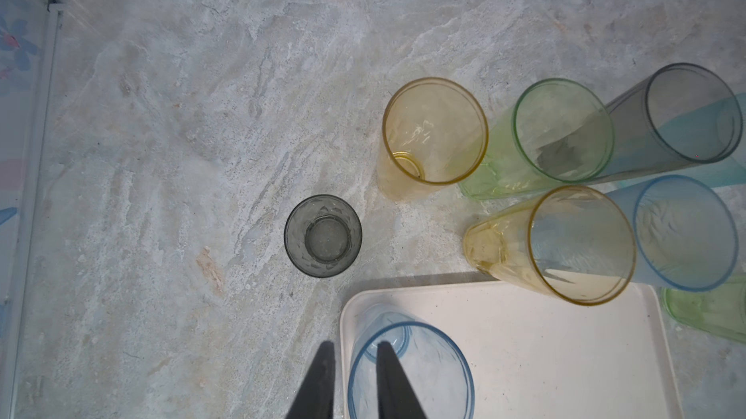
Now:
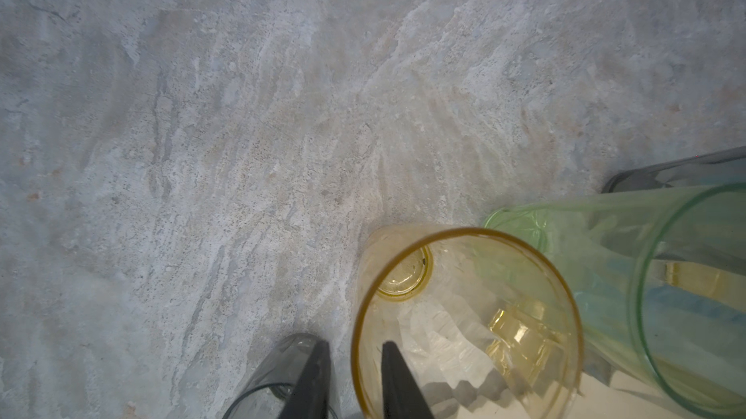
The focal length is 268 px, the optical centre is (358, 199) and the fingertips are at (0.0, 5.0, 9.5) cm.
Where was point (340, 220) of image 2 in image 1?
[366, 147]
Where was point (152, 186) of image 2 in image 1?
[250, 110]
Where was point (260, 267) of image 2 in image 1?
[310, 169]
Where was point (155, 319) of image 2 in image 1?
[235, 192]
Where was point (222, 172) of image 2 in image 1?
[295, 107]
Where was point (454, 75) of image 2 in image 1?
[446, 71]
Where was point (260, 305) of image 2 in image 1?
[306, 193]
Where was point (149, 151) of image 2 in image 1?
[252, 89]
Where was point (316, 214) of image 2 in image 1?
[350, 141]
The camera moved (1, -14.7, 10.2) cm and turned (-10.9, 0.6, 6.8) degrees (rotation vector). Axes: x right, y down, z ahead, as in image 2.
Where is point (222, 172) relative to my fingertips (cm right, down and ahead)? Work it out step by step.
Same point in image 1: (295, 107)
Lens distortion: small, but non-square pixels can throw off triangulation
Estimated depth ~ 22.7 cm
Right of the camera = (x - centre x) * depth / focal length = (222 - 358) * 22.7 / 268 = -11.5 cm
Down from the camera = (y - centre y) * depth / focal length = (172 - 199) * 22.7 / 268 = -2.3 cm
Offset = (right, down, depth) - fingertips = (-11.5, -2.3, 22.7) - (0.0, 5.0, 9.5) = (-11.5, -7.3, 13.2) cm
Would closing now pinch that exact spot? no
